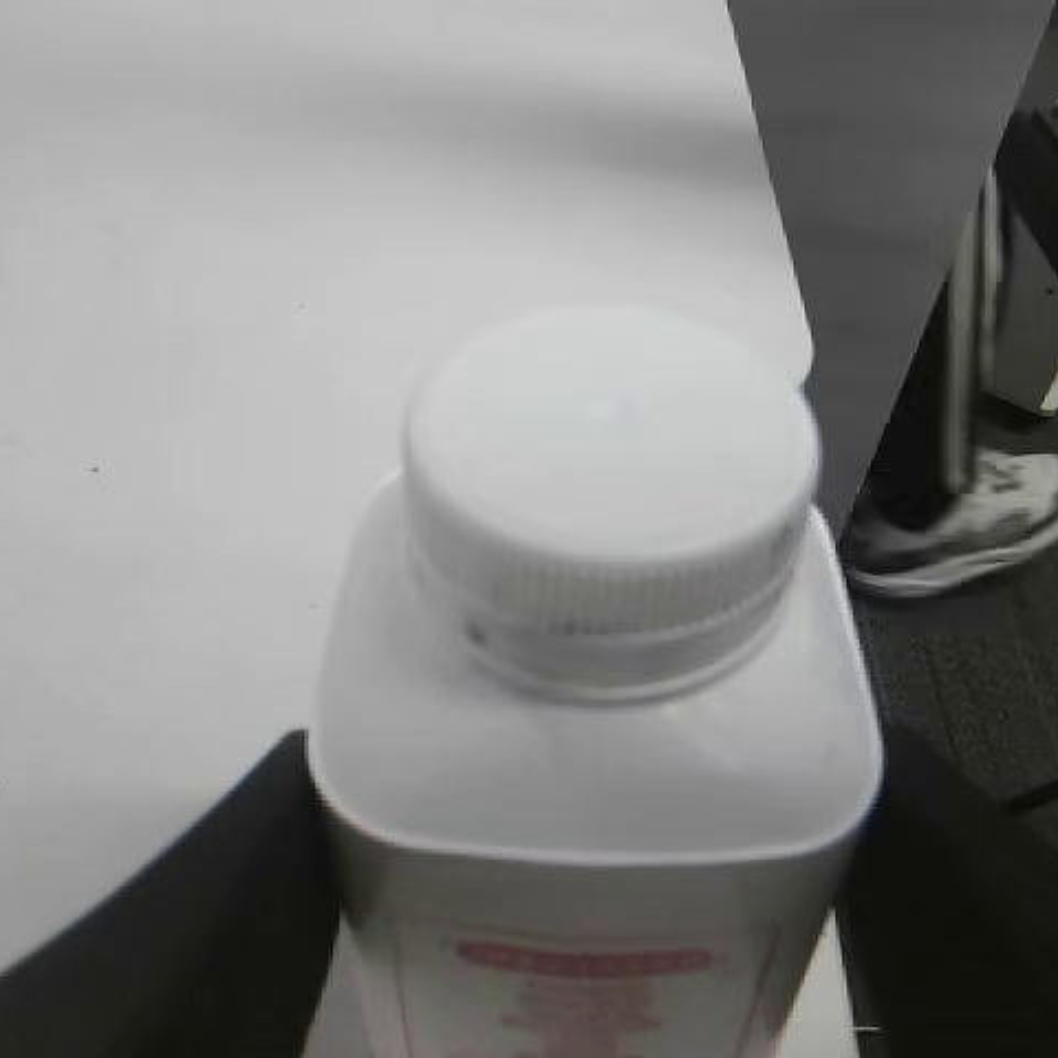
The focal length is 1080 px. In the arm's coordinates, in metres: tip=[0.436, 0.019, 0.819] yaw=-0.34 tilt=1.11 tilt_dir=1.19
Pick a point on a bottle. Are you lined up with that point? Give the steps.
Bottle: pixel (598, 761)
Spot straight below the gripper: (597, 813)
Gap right in the image ~ -0.002 m
Gap up in the image ~ -0.006 m (as if seen from straight overhead; perspective puts the point's pixel above the landing spot)
Image right, in the arm's axes = (cos(yaw), sin(yaw)) = (cos(-0.34), sin(-0.34)) = (0.943, -0.333)
Image up, in the arm's axes = (-sin(yaw), cos(yaw)) = (0.333, 0.943)
Move = gap right * image right + gap up * image up = -0.002 * (0.943, -0.333) + (-0.006) * (0.333, 0.943) = (-0.004, -0.005) m
Goal = tip + move = (0.436, 0.019) + (-0.004, -0.005) = (0.432, 0.014) m
Length of the move = sqrt((-0.004)**2 + (-0.005)**2) = 0.006 m
Lined up (within 0.02 m)? 0.006 < 0.02, so yes
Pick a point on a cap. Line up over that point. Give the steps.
Cap: pixel (611, 474)
Spot straight below the gripper: (597, 813)
Gap right in the image ~ -0.003 m
Gap up in the image ~ 0.009 m
Image right, in the arm's axes = (cos(yaw), sin(yaw)) = (cos(-0.34), sin(-0.34)) = (0.943, -0.333)
Image up, in the arm's axes = (-sin(yaw), cos(yaw)) = (0.333, 0.943)
Move = gap right * image right + gap up * image up = -0.003 * (0.943, -0.333) + 0.009 * (0.333, 0.943) = (0.000, 0.009) m
Goal = tip + move = (0.436, 0.019) + (0.000, 0.009) = (0.436, 0.028) m
Length of the move = sqrt(0.000**2 + 0.009**2) = 0.009 m
Already lined up (within 0.02 m)? 0.009 < 0.02, so yes
